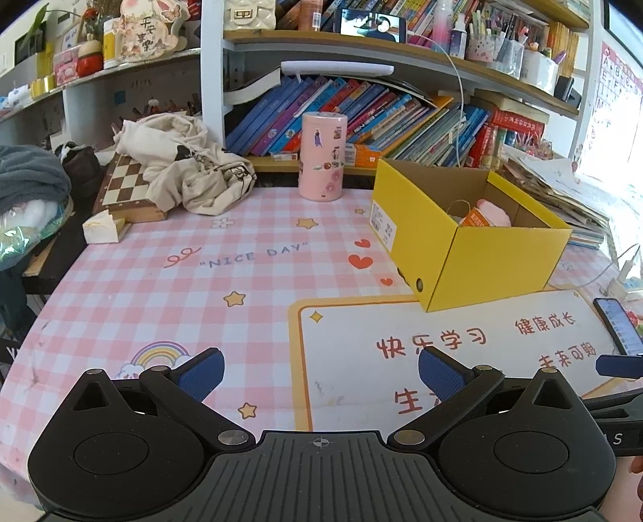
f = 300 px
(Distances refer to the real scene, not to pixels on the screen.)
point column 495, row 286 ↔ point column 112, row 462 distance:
40.5 cm
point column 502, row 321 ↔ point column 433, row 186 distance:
24.8 cm
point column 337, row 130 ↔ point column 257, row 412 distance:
45.1 cm
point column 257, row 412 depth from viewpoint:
23.4 cm
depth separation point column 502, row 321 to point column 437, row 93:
30.1 cm
